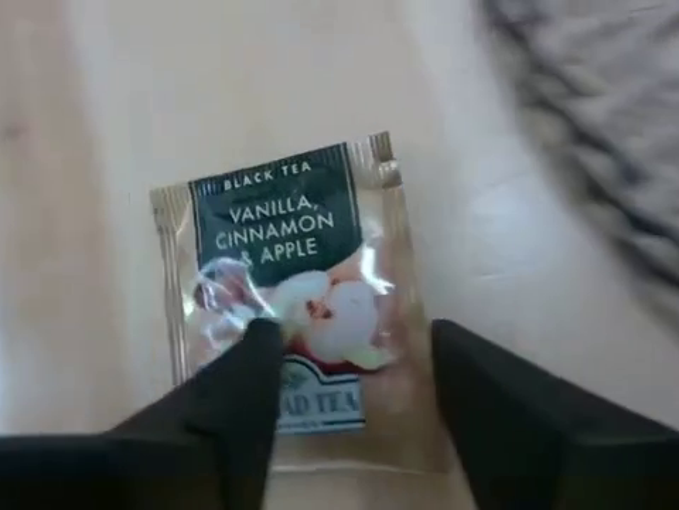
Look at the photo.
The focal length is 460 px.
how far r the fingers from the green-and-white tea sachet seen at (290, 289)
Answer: around 20 mm
